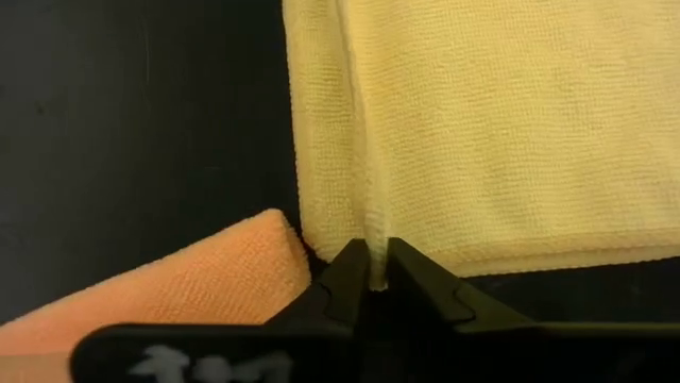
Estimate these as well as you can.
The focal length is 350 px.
shift to point the fingers at the yellow towel near (487, 107): 1.6 in to the right, 1.6 in up
the cloth near (230, 280) target offset from the jaw tips: 1.8 in to the left, 0.3 in down, 0.1 in back
the yellow towel near (487, 107) ahead of fingertips along the gripper's pointing direction: 1.1 in
